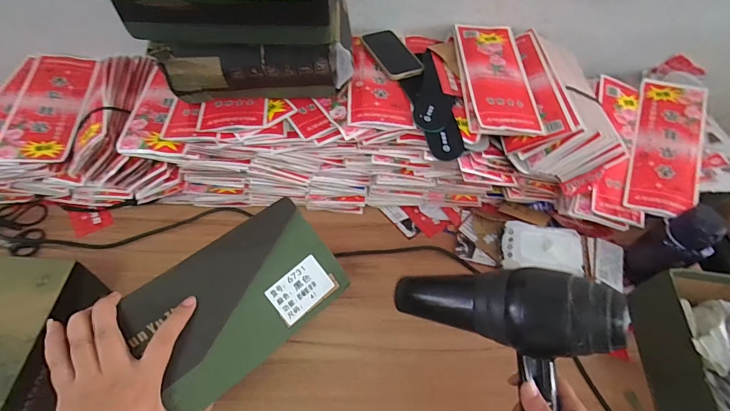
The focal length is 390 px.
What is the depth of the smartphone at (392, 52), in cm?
78.5
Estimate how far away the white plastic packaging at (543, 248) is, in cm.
74.8
